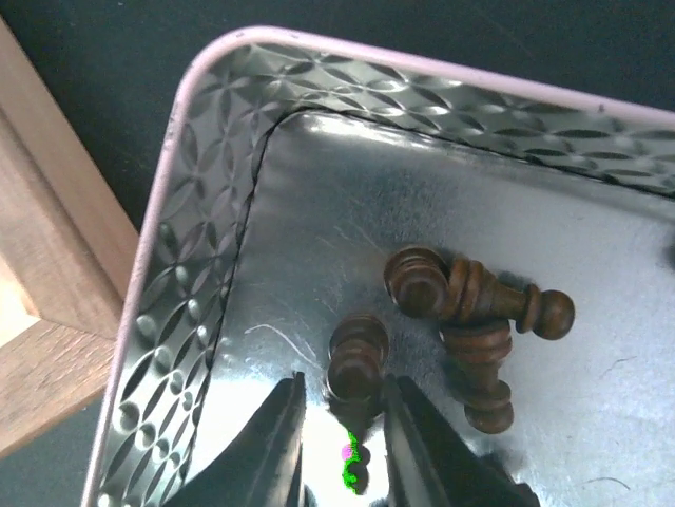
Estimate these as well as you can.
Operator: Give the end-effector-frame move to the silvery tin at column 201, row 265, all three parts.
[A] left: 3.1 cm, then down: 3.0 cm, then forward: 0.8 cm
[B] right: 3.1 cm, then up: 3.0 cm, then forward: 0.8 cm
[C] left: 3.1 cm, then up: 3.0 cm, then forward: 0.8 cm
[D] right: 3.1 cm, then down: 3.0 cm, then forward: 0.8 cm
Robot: [C]
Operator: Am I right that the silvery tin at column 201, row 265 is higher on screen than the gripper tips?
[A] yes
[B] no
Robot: [A]
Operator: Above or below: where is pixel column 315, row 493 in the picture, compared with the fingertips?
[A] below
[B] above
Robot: [A]
